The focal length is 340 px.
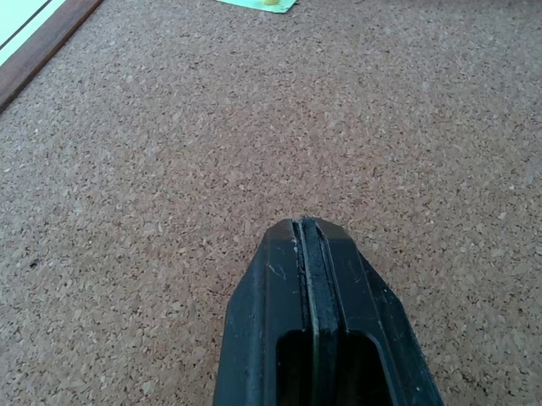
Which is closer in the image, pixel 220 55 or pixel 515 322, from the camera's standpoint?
pixel 515 322

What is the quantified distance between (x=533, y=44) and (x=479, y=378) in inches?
5.59

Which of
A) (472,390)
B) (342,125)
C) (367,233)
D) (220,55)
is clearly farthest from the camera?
(220,55)

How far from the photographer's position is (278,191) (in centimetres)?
11.6

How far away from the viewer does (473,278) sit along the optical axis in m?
0.097

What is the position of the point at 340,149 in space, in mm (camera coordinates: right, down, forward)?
(25, -20, 123)

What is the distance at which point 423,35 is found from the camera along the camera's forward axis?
15.0 cm

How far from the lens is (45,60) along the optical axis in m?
0.159

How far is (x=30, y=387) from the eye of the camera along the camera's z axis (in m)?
0.090

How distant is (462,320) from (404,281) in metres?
0.018

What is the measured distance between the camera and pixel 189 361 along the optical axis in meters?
0.091

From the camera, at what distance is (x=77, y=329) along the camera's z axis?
0.097 metres

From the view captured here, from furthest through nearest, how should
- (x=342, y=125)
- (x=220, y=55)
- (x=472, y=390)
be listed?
1. (x=220, y=55)
2. (x=342, y=125)
3. (x=472, y=390)

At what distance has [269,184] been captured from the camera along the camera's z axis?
117 mm

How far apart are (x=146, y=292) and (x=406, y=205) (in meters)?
0.087

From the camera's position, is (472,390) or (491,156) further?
(491,156)

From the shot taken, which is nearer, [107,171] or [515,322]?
[515,322]

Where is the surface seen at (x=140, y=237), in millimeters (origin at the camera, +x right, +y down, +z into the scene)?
(-43, 11, 110)

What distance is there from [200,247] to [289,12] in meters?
0.128

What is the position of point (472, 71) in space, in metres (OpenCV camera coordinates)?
(0.084, -0.056, 0.138)

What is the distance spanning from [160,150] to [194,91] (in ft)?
0.106

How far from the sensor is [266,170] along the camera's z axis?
0.120 metres

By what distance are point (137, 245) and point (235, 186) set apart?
0.038 metres
